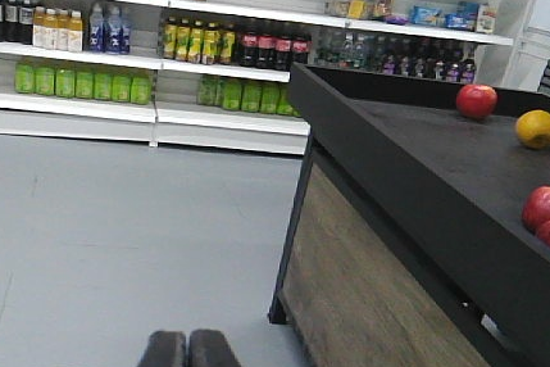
- Width of the single apple please. (in meters) No need to be exact.
- The width across the single apple works out to 0.1 m.
- How far off is the single apple from whoever took this picture in meters? No need to be exact.
- Relative to the camera, the single apple sits at a depth of 1.6 m.
- i need the depth for the black counter
(in meters) No need to be exact.
- The black counter is at a depth of 0.9 m.
